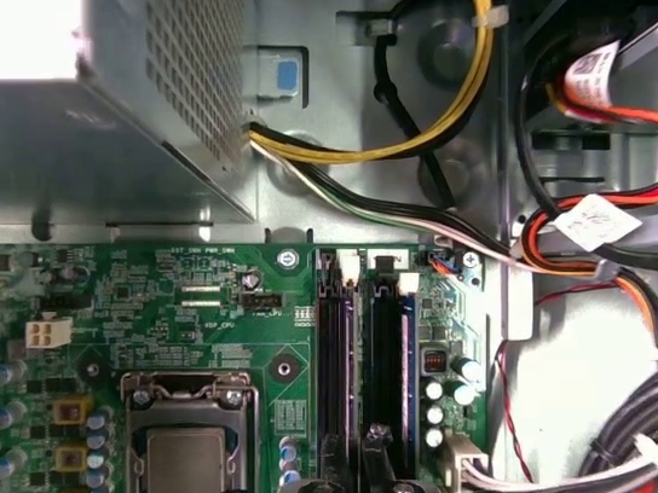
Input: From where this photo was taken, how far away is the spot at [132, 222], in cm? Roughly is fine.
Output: 19 cm from the camera.
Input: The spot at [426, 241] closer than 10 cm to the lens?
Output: no
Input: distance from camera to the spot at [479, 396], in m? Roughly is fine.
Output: 0.19 m.
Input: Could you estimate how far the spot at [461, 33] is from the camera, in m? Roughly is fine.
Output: Estimated at 0.21 m.
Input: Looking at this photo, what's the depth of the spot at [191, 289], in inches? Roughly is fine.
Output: 7 in from the camera.
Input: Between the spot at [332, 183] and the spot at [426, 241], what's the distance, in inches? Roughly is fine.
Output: Just about 2 in.
